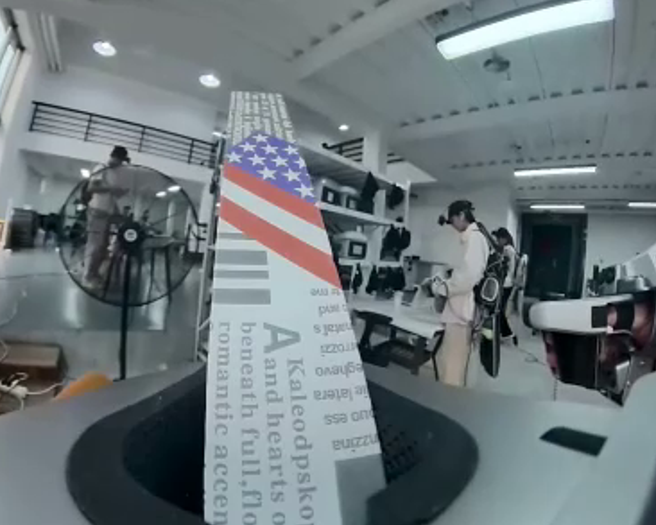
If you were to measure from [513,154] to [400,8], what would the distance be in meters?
3.613

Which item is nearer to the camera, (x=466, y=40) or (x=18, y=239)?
(x=466, y=40)

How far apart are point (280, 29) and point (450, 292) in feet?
8.090

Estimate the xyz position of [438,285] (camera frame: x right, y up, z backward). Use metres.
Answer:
(0.780, -0.172, -1.930)

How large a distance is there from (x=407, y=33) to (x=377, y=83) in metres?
0.809

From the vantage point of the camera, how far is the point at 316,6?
59.73 inches

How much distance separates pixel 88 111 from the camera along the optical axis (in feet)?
14.875

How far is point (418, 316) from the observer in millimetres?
2184

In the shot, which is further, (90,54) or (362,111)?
(90,54)

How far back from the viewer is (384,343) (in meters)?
2.390

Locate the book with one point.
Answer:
[275,305]

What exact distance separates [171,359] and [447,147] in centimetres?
469.1

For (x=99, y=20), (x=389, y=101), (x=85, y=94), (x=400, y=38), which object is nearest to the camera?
(x=99, y=20)

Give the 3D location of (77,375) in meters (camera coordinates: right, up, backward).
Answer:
(-1.682, -0.874, -1.358)

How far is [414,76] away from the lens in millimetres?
2375

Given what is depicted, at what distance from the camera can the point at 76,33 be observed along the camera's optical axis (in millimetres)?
2921

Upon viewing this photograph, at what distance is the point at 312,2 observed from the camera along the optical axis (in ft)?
4.853

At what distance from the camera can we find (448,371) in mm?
2010
